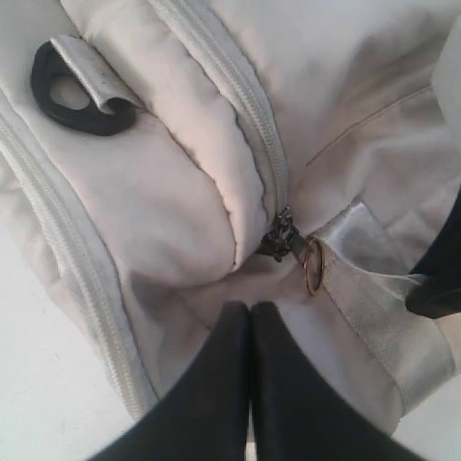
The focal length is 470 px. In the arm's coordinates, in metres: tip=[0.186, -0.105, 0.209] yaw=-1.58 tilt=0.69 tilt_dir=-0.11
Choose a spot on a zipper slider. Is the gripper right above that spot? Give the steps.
Zipper slider: at (280, 237)
Going straight down, the gripper lands at: (218, 360)
Gap right in the image ≈ 0.025 m
Gap up in the image ≈ 0.053 m
Image right, in the arm's axes = (cos(yaw), sin(yaw)) = (cos(-1.58), sin(-1.58)) = (-0.009, -1.000)
Image up, in the arm's axes = (-sin(yaw), cos(yaw)) = (1.000, -0.009)
Move = gap right × image right + gap up × image up = 0.025 × (-0.009, -1.000) + 0.053 × (1.000, -0.009) = (0.053, -0.025) m
Goal = tip + move = (0.186, -0.105) + (0.053, -0.025) = (0.239, -0.130) m
Distance to move = √(0.053² + (-0.025)²) = 0.059 m
Lined up (within 0.02 m)? 0.059 ≥ 0.02, so no
